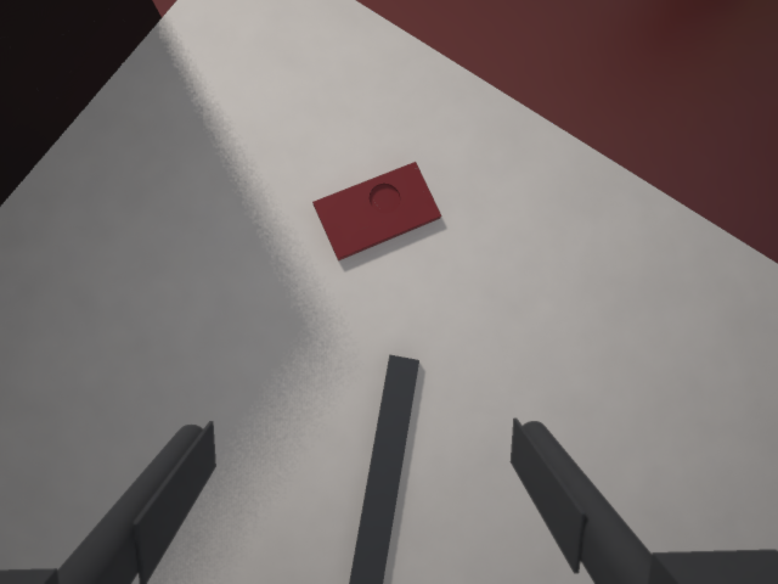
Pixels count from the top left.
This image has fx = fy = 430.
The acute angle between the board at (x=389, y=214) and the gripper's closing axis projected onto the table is 24 deg.
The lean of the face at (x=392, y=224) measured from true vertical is 90 deg.
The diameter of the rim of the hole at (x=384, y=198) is 3 cm.
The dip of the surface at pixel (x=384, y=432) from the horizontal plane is 1 deg.
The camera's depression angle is 80 deg.
